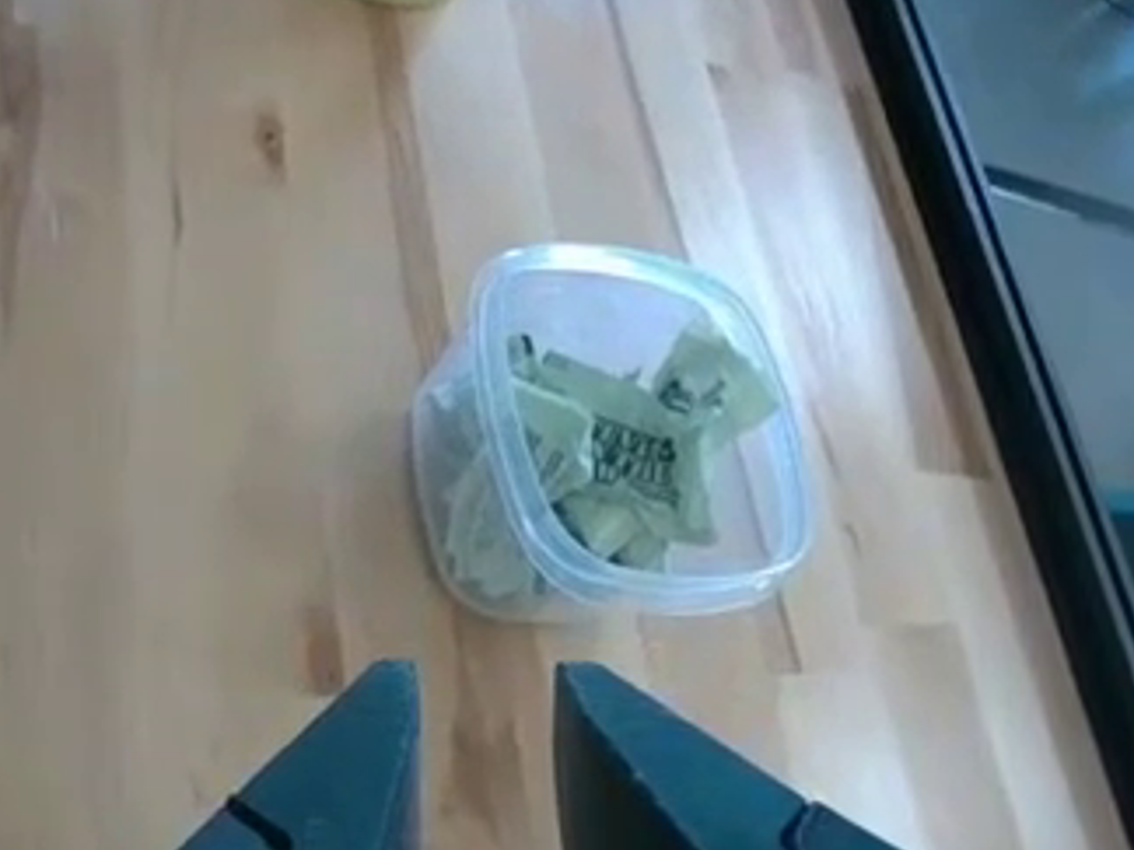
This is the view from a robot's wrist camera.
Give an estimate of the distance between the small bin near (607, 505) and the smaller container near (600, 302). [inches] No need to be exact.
2 inches.
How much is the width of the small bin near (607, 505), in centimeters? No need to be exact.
9 centimeters.
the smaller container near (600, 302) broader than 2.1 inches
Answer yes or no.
Yes.
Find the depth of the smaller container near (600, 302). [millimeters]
268 millimeters.
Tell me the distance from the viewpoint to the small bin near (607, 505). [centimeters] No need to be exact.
26 centimeters.
